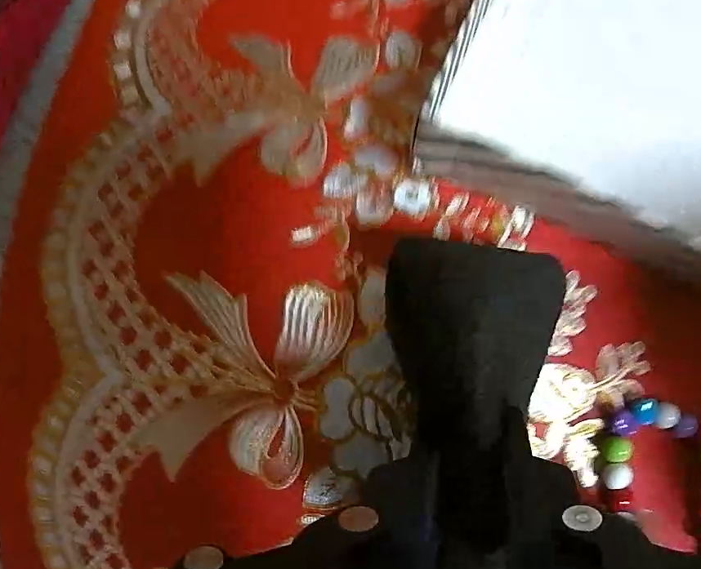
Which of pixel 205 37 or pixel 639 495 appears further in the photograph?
pixel 205 37

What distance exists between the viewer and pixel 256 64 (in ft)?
0.629

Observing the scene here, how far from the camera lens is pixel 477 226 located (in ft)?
0.562

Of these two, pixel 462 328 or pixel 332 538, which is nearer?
pixel 332 538

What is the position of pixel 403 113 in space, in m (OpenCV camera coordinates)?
(0.018, -0.065, 0.183)

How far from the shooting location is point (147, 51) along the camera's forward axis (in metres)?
0.197

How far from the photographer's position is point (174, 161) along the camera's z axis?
184mm

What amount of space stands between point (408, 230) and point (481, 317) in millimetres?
65

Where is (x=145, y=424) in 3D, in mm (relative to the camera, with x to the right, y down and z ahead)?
(-74, 48, 163)

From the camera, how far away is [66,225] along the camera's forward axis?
0.593 ft

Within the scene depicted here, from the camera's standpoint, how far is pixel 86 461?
161mm

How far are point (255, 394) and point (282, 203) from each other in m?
0.066

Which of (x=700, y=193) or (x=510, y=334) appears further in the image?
(x=700, y=193)

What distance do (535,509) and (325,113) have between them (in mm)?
155

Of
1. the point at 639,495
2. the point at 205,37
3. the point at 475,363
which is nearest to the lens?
the point at 475,363

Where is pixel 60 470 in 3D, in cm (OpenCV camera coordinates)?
(-11.6, 6.8, 16.0)

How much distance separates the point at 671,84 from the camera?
0.179 m

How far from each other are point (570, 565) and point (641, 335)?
0.119 m

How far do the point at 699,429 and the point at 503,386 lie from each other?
10.8 centimetres

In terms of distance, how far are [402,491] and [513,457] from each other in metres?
0.024

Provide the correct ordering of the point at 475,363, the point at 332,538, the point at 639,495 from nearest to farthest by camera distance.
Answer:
the point at 332,538 < the point at 475,363 < the point at 639,495

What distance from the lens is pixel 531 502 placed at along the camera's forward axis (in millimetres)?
83

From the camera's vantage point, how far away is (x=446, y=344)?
11.1 centimetres
